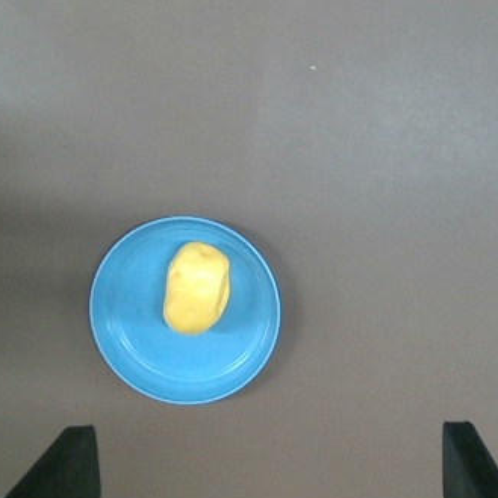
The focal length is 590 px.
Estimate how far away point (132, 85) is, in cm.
60.4
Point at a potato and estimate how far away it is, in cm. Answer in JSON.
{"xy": [196, 289], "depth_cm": 56.4}
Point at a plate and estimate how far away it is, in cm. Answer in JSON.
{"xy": [147, 353], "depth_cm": 62.3}
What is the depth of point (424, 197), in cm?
60.8
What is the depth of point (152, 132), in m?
0.61
